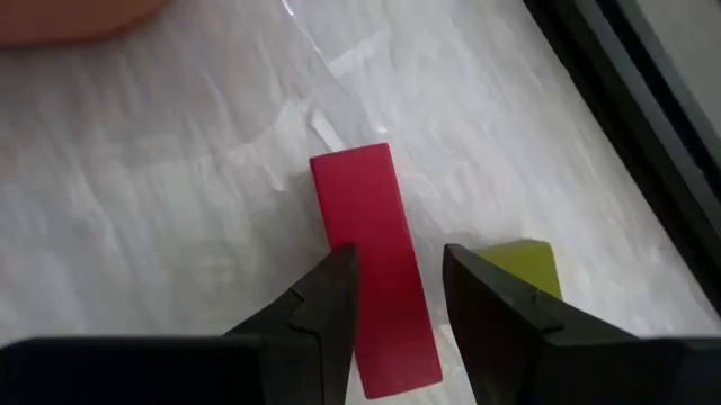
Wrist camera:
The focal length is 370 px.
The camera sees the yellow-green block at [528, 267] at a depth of 11.1cm.
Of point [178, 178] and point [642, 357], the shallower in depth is point [642, 357].
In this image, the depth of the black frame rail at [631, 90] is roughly 12.2cm.
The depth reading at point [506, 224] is 12.6cm.
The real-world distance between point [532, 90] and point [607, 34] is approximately 2.9cm.
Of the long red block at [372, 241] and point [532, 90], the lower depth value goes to the long red block at [372, 241].
